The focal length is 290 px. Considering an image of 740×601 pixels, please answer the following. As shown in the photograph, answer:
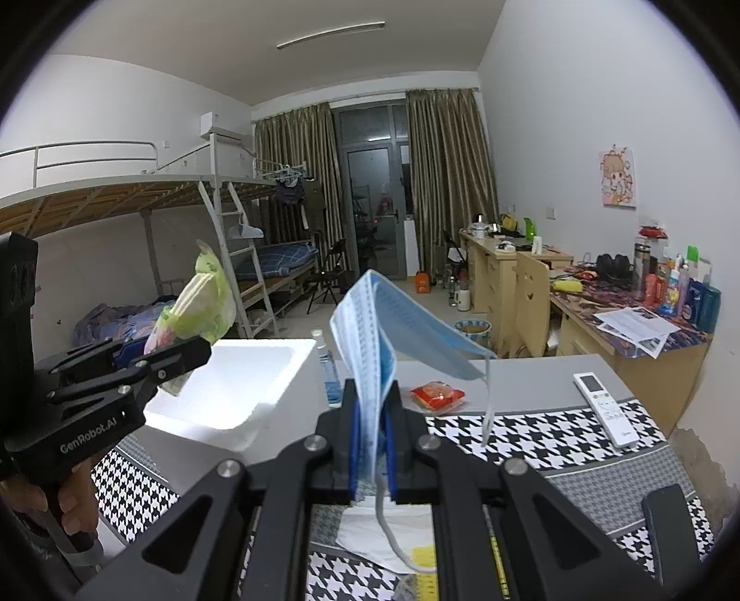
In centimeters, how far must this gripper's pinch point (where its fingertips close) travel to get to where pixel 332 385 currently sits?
35.2

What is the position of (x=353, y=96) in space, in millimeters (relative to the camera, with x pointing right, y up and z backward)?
(-234, 3028, -3078)

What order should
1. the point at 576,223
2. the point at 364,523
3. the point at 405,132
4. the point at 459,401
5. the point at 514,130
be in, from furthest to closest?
1. the point at 405,132
2. the point at 514,130
3. the point at 576,223
4. the point at 459,401
5. the point at 364,523

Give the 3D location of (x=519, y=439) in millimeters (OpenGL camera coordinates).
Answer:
(206, -173, -326)

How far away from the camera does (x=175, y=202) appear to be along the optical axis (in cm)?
204.5

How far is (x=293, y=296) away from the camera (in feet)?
10.888

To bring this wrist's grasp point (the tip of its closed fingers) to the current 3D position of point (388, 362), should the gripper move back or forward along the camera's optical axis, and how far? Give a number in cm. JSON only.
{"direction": "back", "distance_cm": 2.8}

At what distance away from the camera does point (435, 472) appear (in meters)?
0.072

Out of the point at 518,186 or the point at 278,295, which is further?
the point at 278,295

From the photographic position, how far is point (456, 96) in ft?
9.277

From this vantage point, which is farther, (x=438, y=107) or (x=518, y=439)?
(x=438, y=107)

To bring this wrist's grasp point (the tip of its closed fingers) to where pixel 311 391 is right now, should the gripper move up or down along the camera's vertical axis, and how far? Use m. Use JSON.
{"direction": "down", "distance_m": 0.047}

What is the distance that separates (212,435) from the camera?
0.177 m

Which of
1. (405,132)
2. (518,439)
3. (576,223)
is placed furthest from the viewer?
(405,132)

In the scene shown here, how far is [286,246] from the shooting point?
3.598m

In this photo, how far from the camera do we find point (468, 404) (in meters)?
0.417

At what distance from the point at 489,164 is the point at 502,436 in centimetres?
375.0

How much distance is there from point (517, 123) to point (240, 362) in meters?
2.957

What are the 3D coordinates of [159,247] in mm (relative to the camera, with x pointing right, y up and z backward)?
(-2030, 654, -2117)

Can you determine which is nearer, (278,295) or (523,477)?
(523,477)

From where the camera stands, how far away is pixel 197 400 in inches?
12.18

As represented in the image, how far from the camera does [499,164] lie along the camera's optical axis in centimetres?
282.4

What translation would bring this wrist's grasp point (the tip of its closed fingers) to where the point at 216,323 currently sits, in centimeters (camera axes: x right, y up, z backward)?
(-9.5, 3.1, -2.6)

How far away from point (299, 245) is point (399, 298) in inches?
148.03

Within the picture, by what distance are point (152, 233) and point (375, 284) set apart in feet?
9.514

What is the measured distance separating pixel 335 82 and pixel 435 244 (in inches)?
110.18

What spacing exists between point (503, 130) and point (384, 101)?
1.709m
